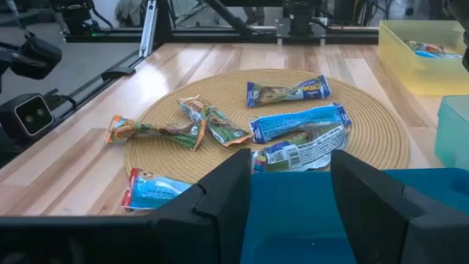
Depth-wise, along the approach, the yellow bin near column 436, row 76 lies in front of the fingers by 34.4 cm.
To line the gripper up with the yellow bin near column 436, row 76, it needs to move 26.8 cm right.
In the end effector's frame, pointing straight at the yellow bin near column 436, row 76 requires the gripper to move down.
